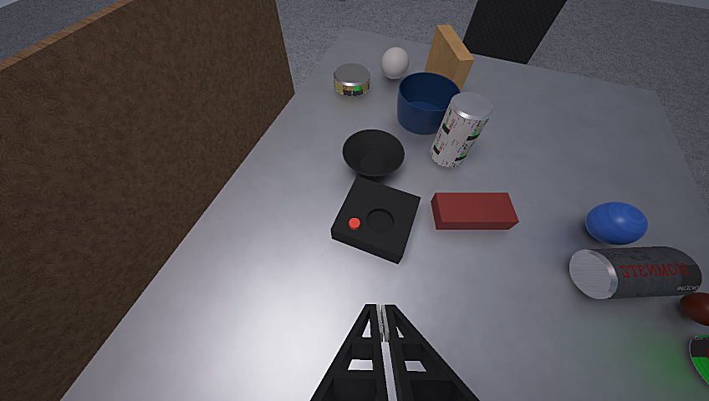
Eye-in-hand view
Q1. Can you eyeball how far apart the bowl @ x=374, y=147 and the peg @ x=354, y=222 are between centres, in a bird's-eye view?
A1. 14.8 cm

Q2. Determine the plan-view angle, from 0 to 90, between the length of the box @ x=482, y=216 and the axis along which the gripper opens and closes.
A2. 2°

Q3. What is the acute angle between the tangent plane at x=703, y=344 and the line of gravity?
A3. 1°

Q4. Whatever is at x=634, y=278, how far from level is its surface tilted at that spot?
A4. 26°

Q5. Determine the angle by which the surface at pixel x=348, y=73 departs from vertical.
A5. 90°

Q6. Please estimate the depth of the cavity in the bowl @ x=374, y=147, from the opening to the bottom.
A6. 3.5 cm

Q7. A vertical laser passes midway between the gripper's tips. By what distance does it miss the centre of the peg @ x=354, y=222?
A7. 14.4 cm

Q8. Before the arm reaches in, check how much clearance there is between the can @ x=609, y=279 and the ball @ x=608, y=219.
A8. 0.8 cm

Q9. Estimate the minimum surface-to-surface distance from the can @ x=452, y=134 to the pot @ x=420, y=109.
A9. 2.1 cm

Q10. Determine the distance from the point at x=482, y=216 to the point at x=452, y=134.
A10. 14.1 cm

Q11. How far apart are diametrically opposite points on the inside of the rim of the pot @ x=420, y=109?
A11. 11.7 cm

